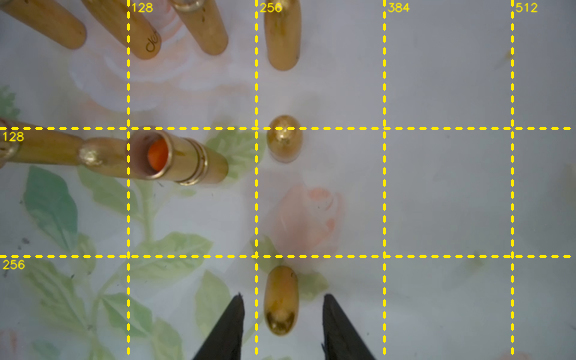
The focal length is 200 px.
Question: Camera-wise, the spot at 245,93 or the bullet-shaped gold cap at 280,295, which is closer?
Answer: The bullet-shaped gold cap at 280,295.

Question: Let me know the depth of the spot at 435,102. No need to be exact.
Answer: Close to 12 cm.

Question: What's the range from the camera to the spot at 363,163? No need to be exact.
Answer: About 12 cm from the camera.

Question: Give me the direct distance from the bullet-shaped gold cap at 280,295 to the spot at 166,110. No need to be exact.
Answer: It comes to 12 cm.

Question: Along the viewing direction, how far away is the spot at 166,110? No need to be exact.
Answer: Around 12 cm.

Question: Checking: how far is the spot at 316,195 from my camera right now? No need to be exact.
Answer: Roughly 12 cm from the viewpoint.

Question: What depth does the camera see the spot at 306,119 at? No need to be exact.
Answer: It's roughly 12 cm from the lens.

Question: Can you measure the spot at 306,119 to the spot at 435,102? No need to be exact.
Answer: Just about 8 cm.

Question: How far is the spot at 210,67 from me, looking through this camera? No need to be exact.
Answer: About 12 cm.

